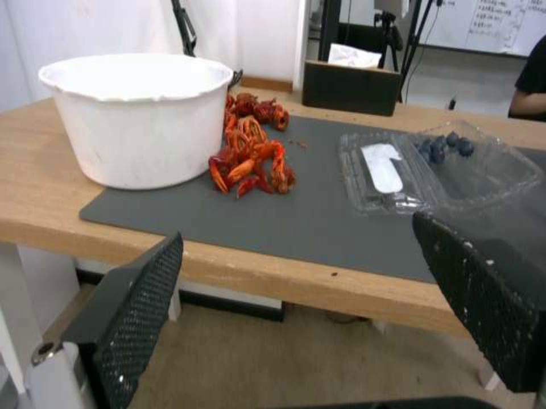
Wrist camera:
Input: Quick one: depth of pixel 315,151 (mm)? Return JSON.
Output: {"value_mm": 465}
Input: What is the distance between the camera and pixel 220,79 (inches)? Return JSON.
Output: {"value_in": 16.3}
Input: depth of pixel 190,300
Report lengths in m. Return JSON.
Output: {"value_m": 1.222}
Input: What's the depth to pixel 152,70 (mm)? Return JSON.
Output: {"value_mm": 451}
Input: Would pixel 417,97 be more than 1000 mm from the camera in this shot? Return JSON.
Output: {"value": true}
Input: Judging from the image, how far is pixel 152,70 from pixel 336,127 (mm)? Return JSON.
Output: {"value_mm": 356}
